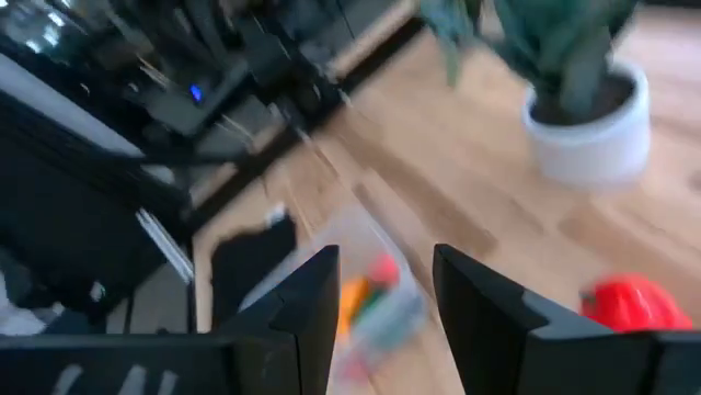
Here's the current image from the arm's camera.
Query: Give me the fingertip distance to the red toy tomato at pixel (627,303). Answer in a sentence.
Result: Right now, the red toy tomato at pixel (627,303) is 8.0 in from the gripper tips.
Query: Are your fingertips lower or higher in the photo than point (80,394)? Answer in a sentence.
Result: In the photo, the fingertips appear higher than point (80,394).
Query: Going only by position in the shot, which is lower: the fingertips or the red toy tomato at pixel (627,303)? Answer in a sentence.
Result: In the shot, the red toy tomato at pixel (627,303) appears lower than the fingertips.
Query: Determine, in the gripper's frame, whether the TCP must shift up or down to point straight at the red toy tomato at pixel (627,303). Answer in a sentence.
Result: In the gripper frame, pointing straight at the red toy tomato at pixel (627,303) requires the gripper to move down.
